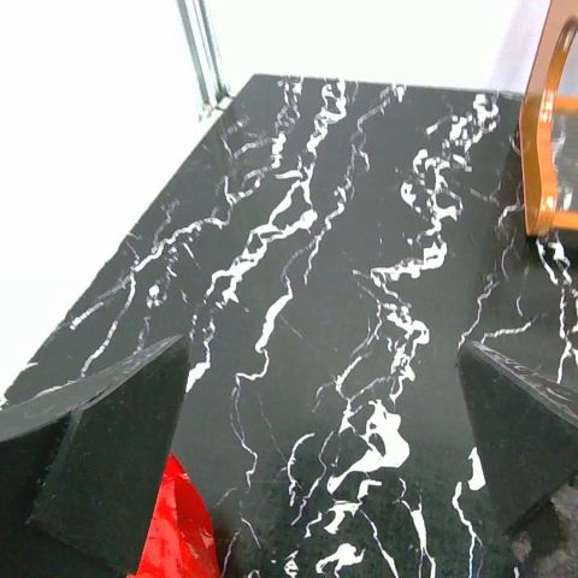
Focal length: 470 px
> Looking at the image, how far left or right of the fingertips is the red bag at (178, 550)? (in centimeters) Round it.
5 cm to the left
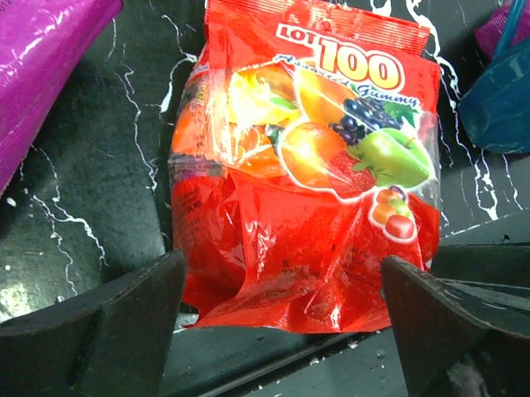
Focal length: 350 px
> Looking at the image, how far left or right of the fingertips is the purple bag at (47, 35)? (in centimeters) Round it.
9 cm to the left
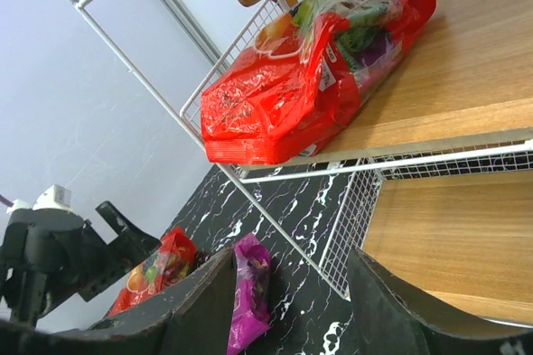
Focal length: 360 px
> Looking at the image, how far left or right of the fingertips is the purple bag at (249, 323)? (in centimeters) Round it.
5 cm to the left
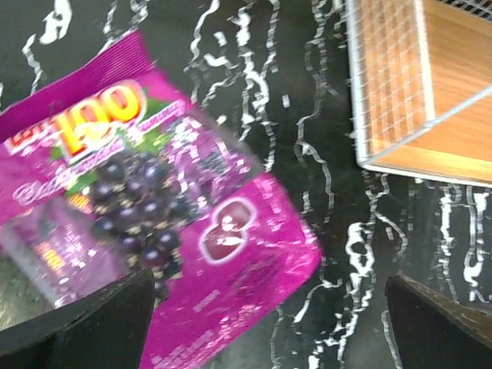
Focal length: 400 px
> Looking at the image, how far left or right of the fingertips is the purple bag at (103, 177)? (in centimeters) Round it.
9 cm to the left
